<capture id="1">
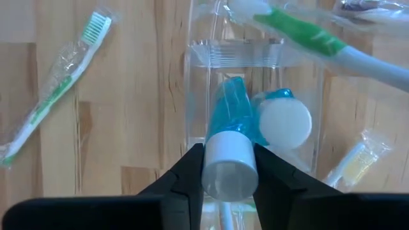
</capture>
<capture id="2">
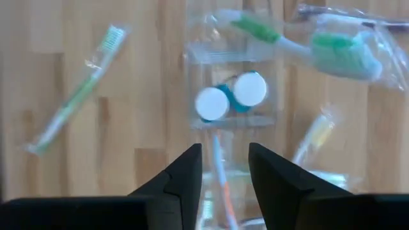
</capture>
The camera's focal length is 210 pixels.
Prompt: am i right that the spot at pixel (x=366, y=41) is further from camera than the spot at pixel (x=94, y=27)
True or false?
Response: False

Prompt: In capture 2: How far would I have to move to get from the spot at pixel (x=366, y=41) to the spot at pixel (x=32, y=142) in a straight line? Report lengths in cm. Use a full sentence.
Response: In the real scene, the spot at pixel (x=366, y=41) and the spot at pixel (x=32, y=142) are separated by 41.0 cm, point to point.

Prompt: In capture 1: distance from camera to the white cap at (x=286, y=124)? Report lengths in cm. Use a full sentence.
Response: The distance from the camera to the white cap at (x=286, y=124) is 8.8 cm.

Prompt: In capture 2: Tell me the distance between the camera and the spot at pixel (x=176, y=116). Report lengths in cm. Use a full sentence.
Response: The depth at the spot at pixel (x=176, y=116) is 24.1 cm.

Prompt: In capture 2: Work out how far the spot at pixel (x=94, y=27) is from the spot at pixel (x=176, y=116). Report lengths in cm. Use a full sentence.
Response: The estimated distance from the spot at pixel (x=176, y=116) to the spot at pixel (x=94, y=27) is 14.6 cm.

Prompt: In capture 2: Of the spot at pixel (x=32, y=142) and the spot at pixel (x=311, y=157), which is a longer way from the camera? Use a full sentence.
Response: Checking the spot at pixel (x=32, y=142) against the spot at pixel (x=311, y=157), the farther from the camera turns out to be the spot at pixel (x=32, y=142).

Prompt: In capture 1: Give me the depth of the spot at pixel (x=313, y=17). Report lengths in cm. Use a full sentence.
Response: The z-distance from the camera to the spot at pixel (x=313, y=17) is 17.1 cm.

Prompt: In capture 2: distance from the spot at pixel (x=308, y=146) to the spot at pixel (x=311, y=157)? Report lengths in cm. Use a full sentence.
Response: Between the spot at pixel (x=308, y=146) and the spot at pixel (x=311, y=157), the distance is 1.3 cm.

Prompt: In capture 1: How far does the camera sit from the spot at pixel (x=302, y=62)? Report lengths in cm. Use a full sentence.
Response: From the look of it, the spot at pixel (x=302, y=62) is 17.6 cm from the camera.

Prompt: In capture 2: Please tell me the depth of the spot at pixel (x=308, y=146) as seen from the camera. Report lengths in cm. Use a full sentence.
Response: The distance from the camera to the spot at pixel (x=308, y=146) comes out to 21.9 cm.

